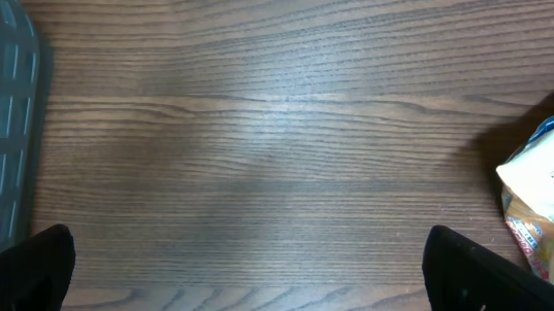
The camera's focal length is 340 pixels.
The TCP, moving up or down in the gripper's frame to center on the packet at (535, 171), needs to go 0.068 m down.
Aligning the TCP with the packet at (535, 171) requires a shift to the right.
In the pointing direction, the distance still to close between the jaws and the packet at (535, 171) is 0.140 m.
